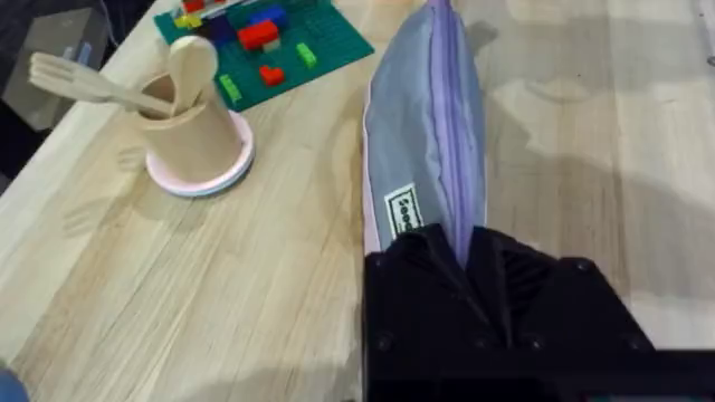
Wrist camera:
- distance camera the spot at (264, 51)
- about 37.3 centimetres
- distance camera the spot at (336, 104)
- about 34.8 centimetres
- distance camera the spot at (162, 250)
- about 28.3 centimetres
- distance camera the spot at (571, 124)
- about 33.2 centimetres
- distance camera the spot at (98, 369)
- about 24.5 centimetres
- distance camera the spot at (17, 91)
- about 141.8 centimetres
